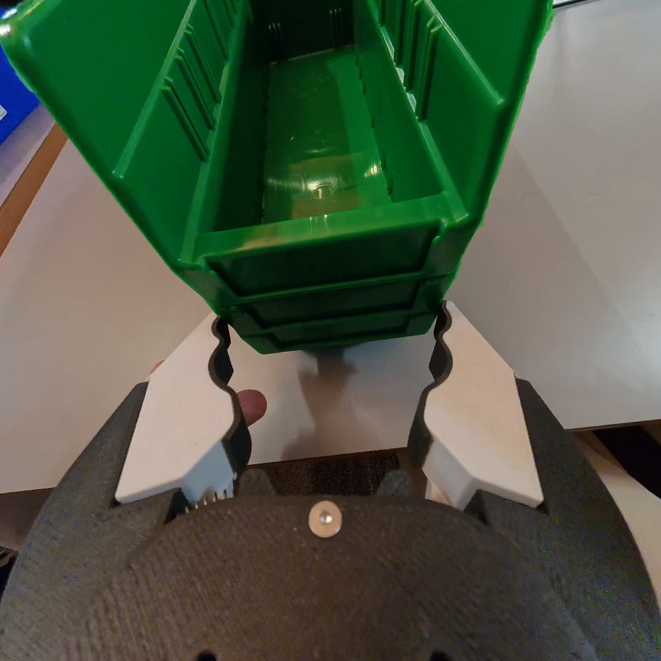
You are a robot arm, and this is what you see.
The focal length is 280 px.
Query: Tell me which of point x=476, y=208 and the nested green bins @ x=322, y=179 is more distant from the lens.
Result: It's the nested green bins @ x=322, y=179.
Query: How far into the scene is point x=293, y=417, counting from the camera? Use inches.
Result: Its depth is about 6.7in.
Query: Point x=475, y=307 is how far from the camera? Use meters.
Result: Looks like 0.184m.
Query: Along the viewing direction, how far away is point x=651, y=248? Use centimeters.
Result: 18.4cm.
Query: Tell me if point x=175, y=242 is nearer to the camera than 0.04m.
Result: No.
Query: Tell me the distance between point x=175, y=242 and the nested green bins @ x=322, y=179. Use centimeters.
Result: roughly 12.4cm
